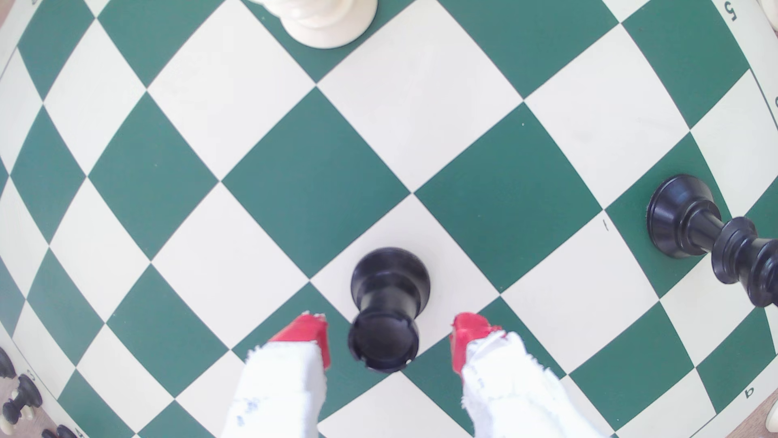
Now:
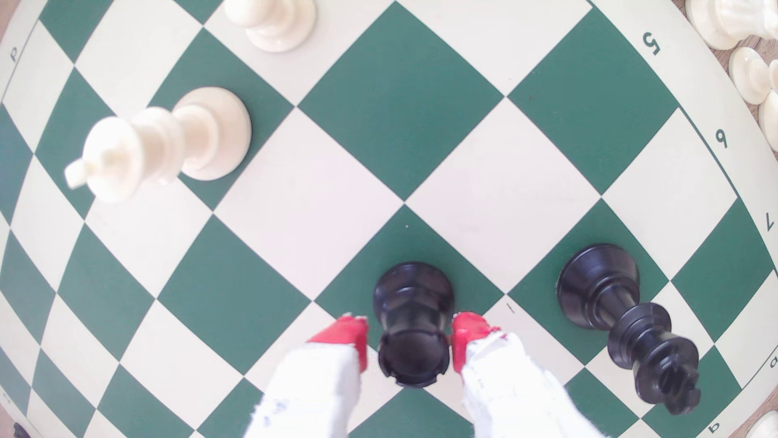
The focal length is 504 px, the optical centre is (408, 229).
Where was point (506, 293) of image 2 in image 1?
[604, 209]
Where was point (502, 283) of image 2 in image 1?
[602, 199]
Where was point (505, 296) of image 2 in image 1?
[602, 211]
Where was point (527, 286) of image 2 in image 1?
[623, 205]
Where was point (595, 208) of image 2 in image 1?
[683, 140]
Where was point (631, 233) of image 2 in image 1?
[710, 171]
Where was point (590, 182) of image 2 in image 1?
[682, 115]
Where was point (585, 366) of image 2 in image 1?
[659, 300]
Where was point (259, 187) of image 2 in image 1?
[374, 68]
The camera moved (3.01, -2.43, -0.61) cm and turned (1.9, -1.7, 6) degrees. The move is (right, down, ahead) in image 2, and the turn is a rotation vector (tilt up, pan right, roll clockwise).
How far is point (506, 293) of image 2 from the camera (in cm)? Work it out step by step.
Same point in image 1: (604, 209)
Lens distortion: too large to triangulate
Depth ≈ 13.3 cm
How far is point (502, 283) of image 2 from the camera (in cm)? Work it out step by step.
Same point in image 1: (602, 199)
Lens distortion: too large to triangulate
Depth ≈ 13.2 cm
